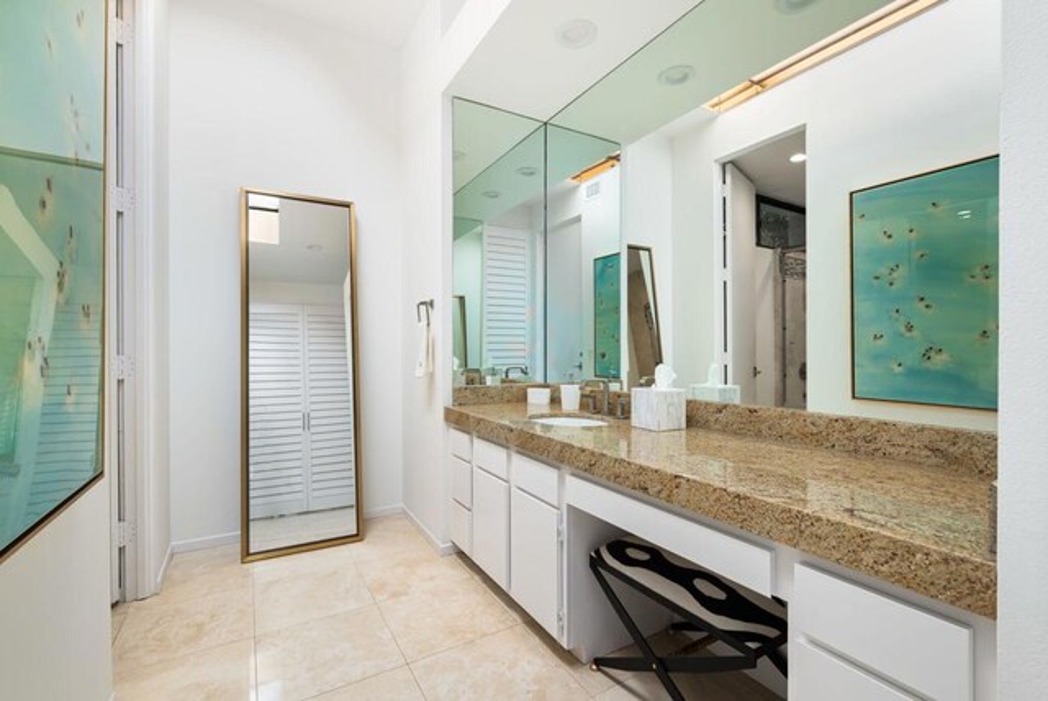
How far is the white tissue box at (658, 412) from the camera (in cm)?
178.0
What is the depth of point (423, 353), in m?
2.748
